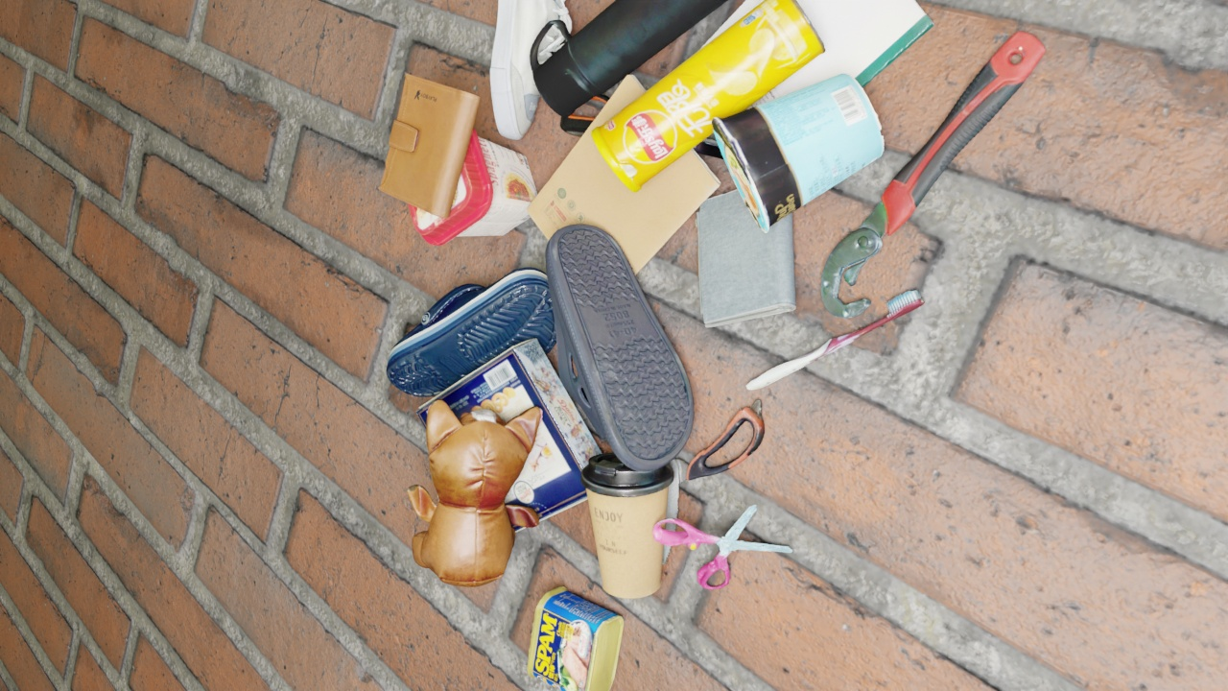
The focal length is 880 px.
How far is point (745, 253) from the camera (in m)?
0.820
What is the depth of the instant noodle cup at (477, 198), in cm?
99.9
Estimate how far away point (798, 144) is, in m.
0.706
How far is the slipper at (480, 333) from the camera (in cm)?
102.7
